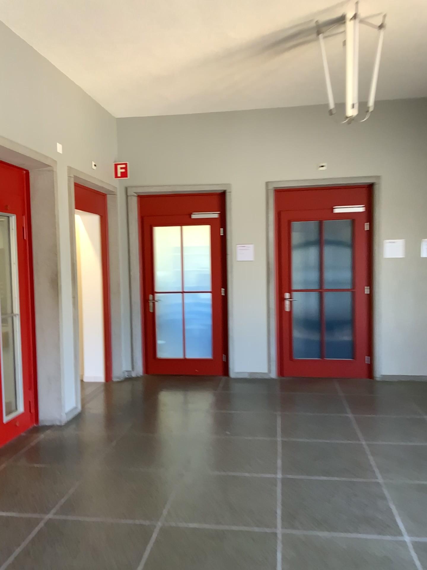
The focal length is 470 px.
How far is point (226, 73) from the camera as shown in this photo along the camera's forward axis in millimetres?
4664

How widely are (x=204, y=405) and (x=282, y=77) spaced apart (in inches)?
134

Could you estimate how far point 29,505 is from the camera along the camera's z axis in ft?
9.60

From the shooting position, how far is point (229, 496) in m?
3.01

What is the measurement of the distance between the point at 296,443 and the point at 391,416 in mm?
1149

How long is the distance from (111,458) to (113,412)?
112cm

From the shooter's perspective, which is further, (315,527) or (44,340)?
(44,340)

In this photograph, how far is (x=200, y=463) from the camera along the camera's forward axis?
3504mm

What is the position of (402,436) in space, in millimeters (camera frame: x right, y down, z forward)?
(1573, 1304, 3924)

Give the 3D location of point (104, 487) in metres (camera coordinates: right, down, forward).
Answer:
(-0.72, 1.39, 3.15)

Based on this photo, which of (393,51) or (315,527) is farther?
(393,51)

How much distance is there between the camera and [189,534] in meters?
2.62

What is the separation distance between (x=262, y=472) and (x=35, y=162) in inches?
125

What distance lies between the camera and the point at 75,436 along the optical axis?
13.4ft

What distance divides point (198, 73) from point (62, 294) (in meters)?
2.51

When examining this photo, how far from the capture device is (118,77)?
481cm

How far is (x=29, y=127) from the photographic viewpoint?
3.93 meters

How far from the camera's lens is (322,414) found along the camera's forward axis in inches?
176

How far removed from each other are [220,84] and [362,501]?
13.4 ft

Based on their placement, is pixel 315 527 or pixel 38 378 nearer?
pixel 315 527

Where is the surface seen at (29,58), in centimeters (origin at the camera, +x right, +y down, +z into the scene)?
(-153, -183, 394)
